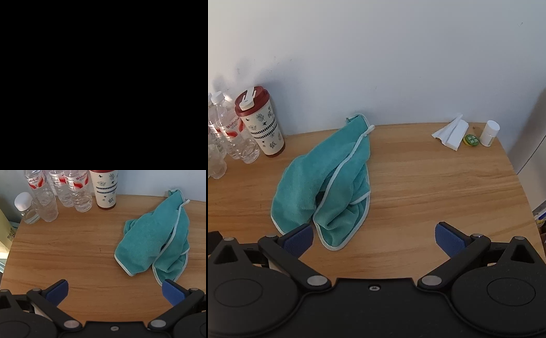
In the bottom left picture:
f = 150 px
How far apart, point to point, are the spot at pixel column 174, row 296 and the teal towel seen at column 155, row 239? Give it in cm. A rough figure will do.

27 centimeters

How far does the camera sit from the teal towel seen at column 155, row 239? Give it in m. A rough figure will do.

0.35 meters

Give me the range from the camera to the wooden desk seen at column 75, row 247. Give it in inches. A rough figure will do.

17 inches

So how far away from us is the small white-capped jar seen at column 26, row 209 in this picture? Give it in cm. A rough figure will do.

42 centimeters

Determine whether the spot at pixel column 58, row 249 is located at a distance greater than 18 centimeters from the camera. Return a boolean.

true

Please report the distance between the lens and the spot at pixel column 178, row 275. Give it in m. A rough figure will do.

0.35 meters

